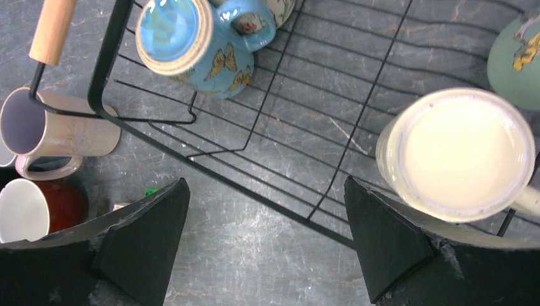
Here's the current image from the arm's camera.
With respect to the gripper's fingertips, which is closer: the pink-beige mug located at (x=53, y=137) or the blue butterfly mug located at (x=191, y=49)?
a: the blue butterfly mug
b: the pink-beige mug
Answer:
a
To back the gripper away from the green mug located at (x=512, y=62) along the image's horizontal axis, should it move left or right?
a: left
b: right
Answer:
a
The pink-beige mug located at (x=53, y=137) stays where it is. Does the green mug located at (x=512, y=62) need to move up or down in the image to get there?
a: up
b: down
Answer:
b
